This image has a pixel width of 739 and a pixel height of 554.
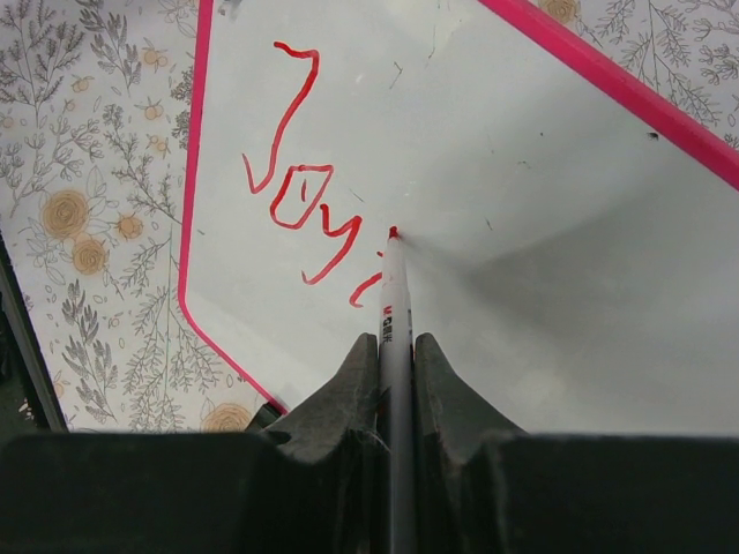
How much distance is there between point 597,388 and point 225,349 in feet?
0.786

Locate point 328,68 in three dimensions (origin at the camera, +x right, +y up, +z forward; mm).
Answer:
(-14, 71, 171)

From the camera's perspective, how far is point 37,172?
41.4cm

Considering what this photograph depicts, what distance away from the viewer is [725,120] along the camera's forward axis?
0.336 meters

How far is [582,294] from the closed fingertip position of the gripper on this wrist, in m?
0.063

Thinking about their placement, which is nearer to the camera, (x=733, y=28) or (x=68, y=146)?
(x=733, y=28)

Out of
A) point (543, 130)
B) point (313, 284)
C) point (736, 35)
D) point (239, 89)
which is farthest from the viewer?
point (736, 35)

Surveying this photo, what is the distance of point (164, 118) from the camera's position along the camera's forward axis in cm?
40.3

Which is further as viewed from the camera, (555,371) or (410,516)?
(555,371)

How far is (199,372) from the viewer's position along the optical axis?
0.372m

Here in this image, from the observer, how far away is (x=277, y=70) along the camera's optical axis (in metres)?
0.185

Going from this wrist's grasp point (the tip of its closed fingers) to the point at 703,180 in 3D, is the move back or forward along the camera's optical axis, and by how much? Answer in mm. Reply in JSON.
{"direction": "back", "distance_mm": 29}

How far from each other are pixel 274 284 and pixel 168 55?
0.258 m

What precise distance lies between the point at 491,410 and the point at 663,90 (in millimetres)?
358

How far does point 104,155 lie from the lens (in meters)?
0.407

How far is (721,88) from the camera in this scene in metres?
0.339

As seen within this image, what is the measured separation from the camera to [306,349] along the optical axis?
10.87 inches

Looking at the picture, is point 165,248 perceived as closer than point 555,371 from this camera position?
No

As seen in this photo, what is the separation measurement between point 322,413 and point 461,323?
12.0 centimetres

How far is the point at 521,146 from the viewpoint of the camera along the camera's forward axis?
0.143m

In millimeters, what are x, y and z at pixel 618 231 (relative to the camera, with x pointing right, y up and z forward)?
(71, 13, 139)

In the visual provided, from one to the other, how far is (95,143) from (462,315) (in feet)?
1.161

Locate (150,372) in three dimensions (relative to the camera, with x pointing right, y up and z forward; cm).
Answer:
(-16.2, -7.1, 37.8)

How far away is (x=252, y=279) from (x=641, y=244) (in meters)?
0.196

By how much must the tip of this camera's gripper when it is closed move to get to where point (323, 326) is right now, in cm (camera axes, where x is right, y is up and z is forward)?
(-3.1, -0.5, 10.8)

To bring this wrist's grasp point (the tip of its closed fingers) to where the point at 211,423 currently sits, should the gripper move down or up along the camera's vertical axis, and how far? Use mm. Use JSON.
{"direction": "down", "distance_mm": 86}

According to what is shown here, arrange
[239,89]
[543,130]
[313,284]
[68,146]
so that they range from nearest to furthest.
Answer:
[543,130] < [239,89] < [313,284] < [68,146]
